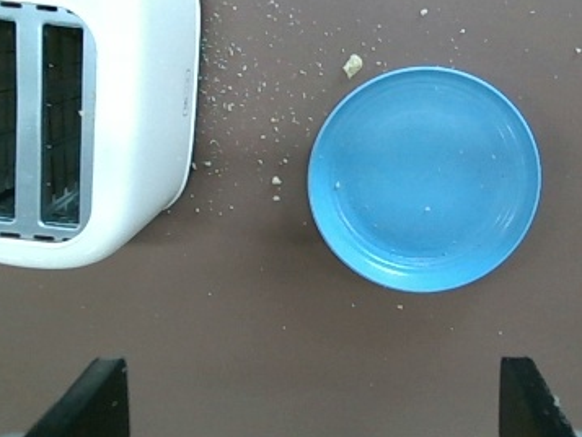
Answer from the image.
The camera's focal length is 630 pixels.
Q1. How far do you have to raise or lower the gripper, in its own frame, to point straight at the white toaster?
A1. 6.7 centimetres up in the tool frame.

Q2. With a tolerance of 3.3 centimetres, is the gripper pointed at the blue plate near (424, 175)? True or false?
A2. false

Q3. At what distance from the camera does the white toaster appear?
A3. I'd say 40.8 centimetres.

